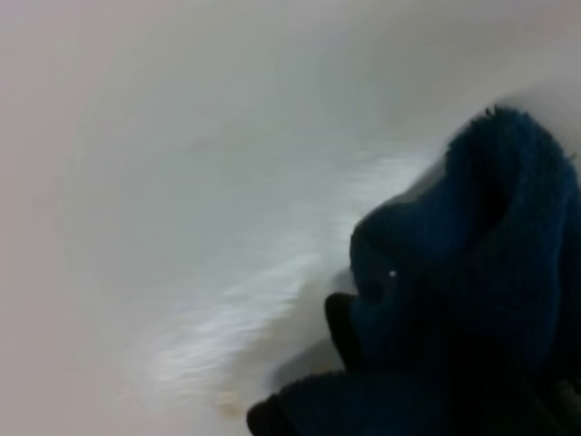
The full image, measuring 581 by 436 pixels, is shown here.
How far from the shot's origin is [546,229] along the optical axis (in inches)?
4.58

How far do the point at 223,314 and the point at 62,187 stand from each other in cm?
5.4

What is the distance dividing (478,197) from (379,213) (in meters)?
0.022

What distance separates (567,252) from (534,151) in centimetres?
2.3

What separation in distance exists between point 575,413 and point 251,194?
0.273ft

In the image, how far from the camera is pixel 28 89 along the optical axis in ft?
0.467

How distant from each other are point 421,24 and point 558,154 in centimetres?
4.1

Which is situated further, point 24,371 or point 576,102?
point 24,371

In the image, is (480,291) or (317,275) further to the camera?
(317,275)

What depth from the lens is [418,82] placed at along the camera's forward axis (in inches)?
4.93

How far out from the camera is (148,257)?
0.144 metres

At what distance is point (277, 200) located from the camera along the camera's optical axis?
0.136 metres

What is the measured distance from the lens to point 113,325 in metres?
0.149

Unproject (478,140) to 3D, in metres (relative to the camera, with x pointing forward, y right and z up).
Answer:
(0.128, 0.044, 0.019)

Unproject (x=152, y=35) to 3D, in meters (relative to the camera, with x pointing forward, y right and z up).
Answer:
(0.135, -0.032, 0.045)

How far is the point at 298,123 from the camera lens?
0.431 feet

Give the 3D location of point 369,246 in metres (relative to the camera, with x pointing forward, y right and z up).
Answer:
(0.128, 0.019, -0.006)

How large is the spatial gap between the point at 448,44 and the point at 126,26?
0.076 m

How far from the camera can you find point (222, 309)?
14.3 cm

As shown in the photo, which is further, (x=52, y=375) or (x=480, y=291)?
(x=52, y=375)

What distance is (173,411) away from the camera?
150 millimetres
